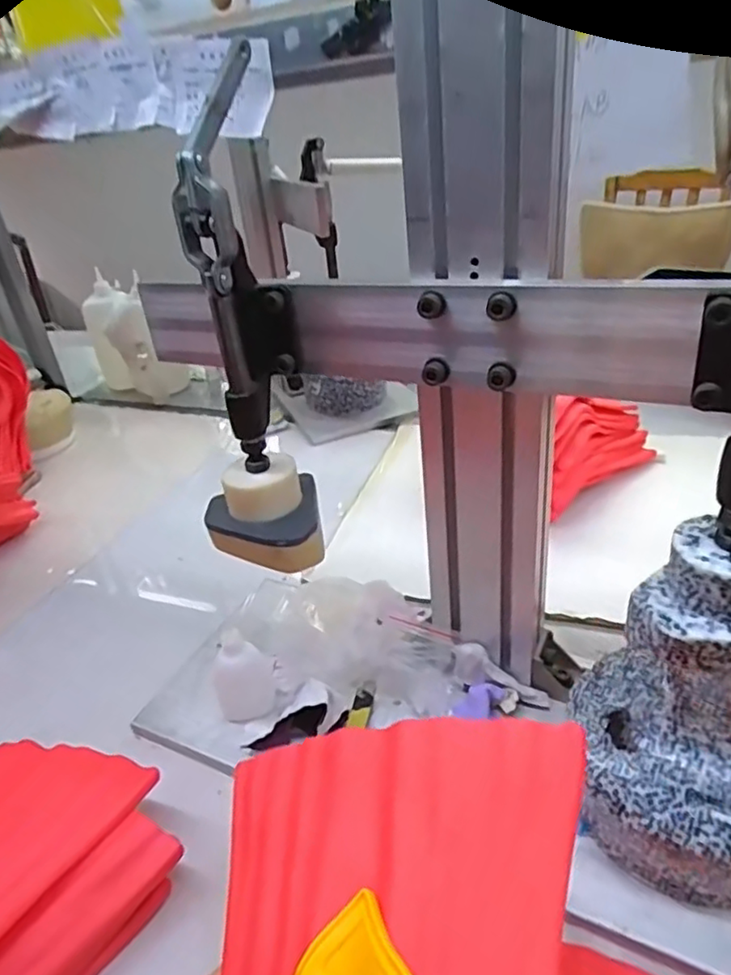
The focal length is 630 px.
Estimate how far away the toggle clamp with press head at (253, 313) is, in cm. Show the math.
Opposite edges: (229, 46), (297, 572)
Physical size ≈ 33.0 cm
Size in pixels = √((297 − 229)² + (572 − 46)²) = 530 px
Depth = focal length × physical size / size in pixels = 630 × 33.0 / 530 = 39.2 cm
